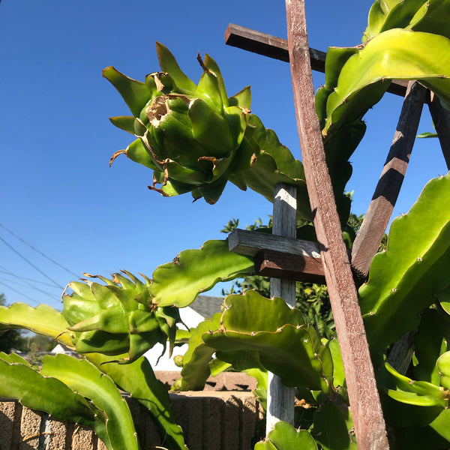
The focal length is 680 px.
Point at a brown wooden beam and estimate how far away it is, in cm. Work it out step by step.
Pixel: (282, 50)
Edge pixels: (225, 32), (405, 89)
Apparent span = sqrt((405 - 225)**2 + (89 - 32)**2) = 189 px
Physical span ~ 29.1 cm
Distance from the camera = focal length * physical span / apparent span = 680 * 29.1 / 189 = 104.7 cm
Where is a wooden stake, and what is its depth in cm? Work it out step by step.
Pixel: (288, 294)
Edge pixels: (268, 431), (283, 184)
Apparent span = sqrt((283 - 268)**2 + (431 - 184)**2) = 247 px
Physical span ~ 35.3 cm
Distance from the camera = focal length * physical span / apparent span = 680 * 35.3 / 247 = 97.2 cm
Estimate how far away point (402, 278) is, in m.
0.90
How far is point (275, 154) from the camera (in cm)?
100.2
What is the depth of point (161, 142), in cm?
85.4
